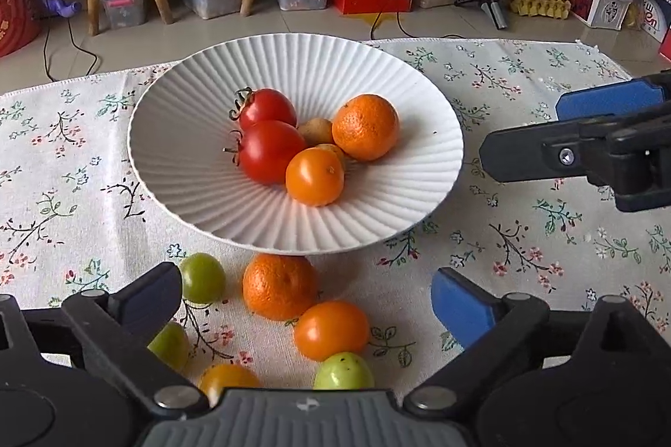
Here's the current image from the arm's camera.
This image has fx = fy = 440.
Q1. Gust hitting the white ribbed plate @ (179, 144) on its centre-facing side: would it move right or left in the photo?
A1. left

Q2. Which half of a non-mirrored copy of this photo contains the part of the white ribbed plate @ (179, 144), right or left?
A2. left

